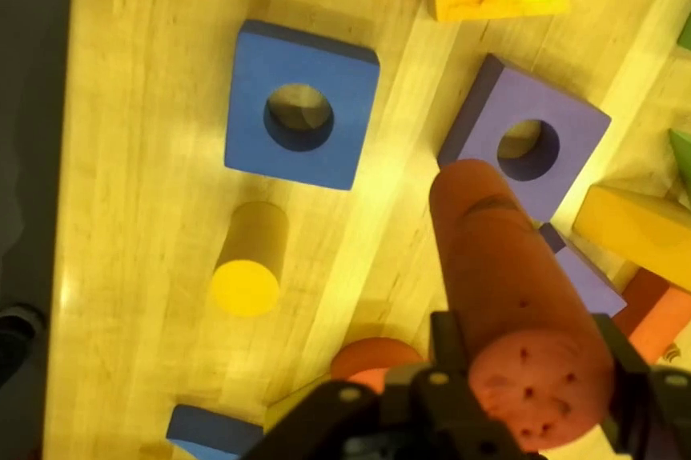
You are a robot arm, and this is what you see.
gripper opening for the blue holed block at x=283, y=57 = 7 cm
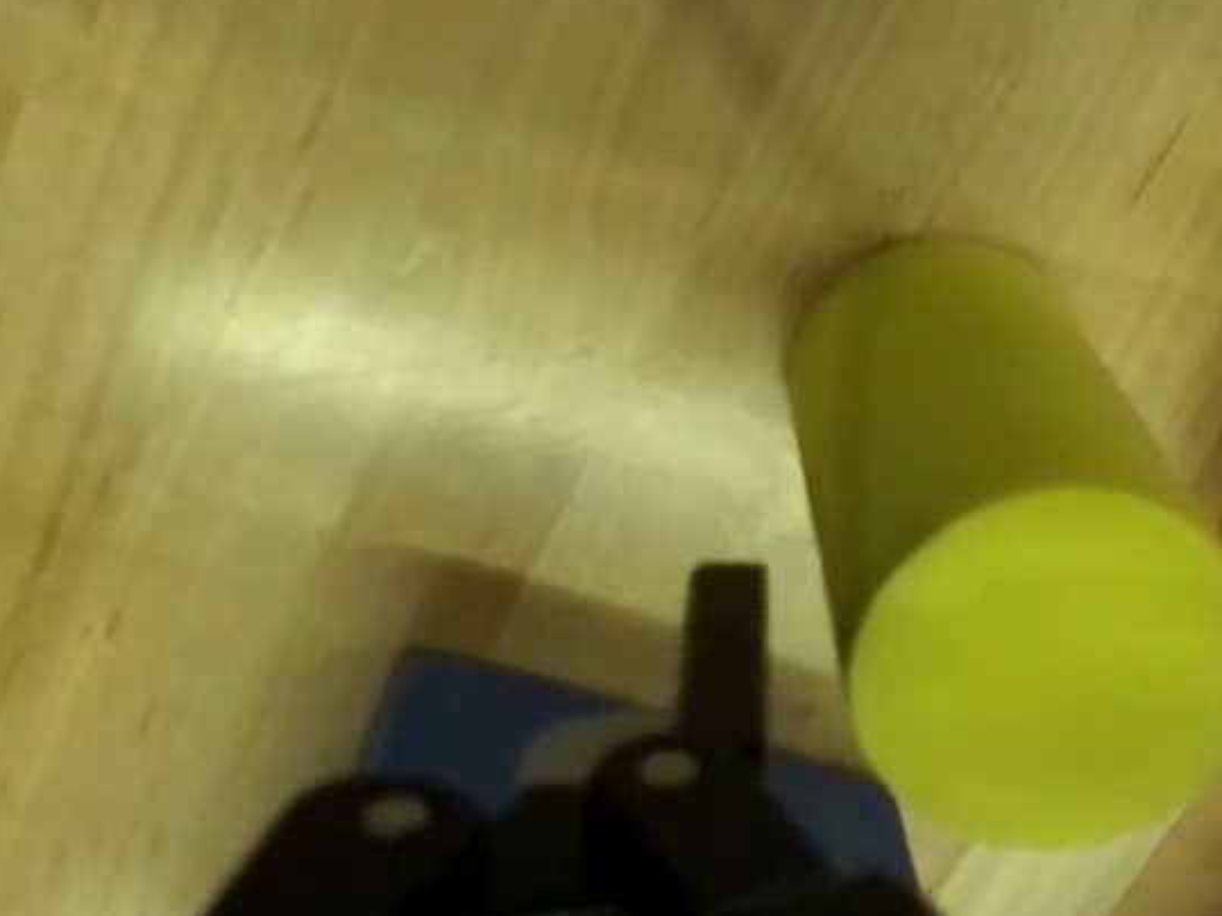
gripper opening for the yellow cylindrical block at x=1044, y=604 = 3 cm
